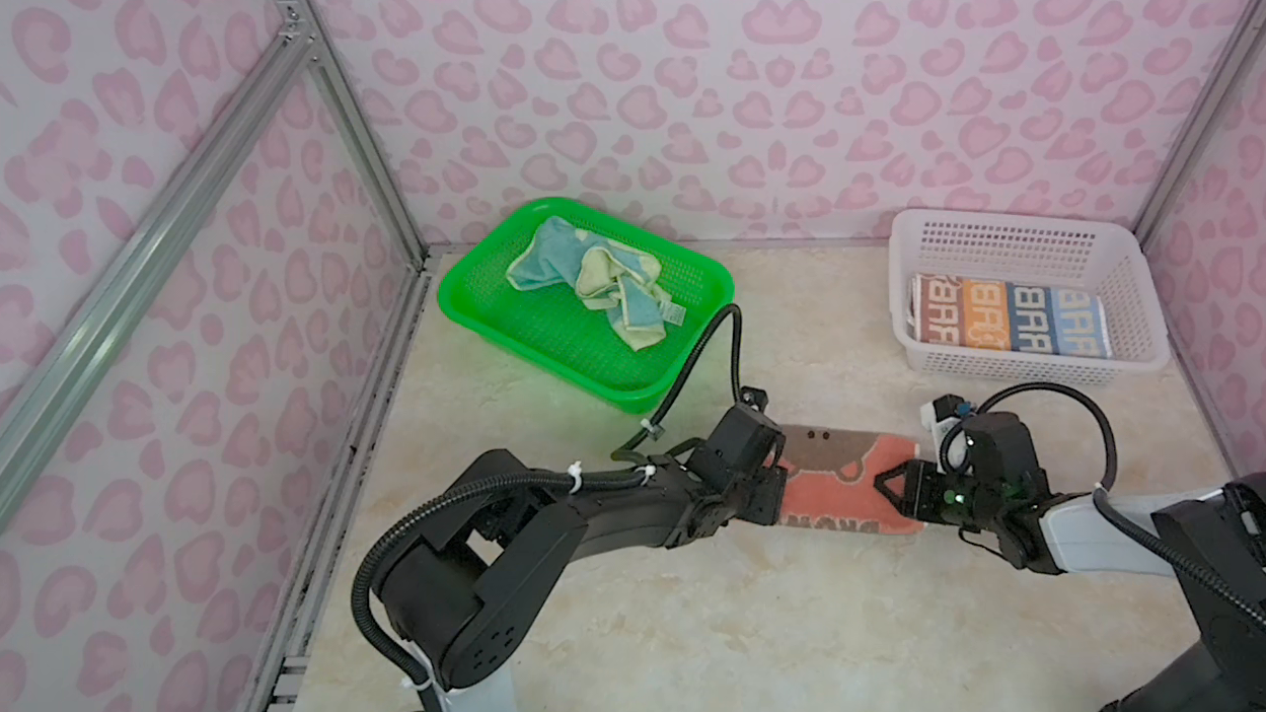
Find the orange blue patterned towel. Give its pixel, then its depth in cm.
(966, 312), 109.4 cm
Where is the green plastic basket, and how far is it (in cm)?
(603, 297), 111.8 cm
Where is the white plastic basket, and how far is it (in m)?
(1029, 296), 1.101 m
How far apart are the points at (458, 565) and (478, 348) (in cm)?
65.0
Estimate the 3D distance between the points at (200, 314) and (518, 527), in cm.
51.8
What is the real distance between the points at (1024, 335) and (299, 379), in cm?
97.6
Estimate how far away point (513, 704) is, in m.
0.605
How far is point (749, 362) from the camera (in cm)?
109.0
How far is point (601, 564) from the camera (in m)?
0.900
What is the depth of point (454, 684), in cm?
46.6
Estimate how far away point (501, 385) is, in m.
1.067
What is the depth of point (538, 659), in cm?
83.4
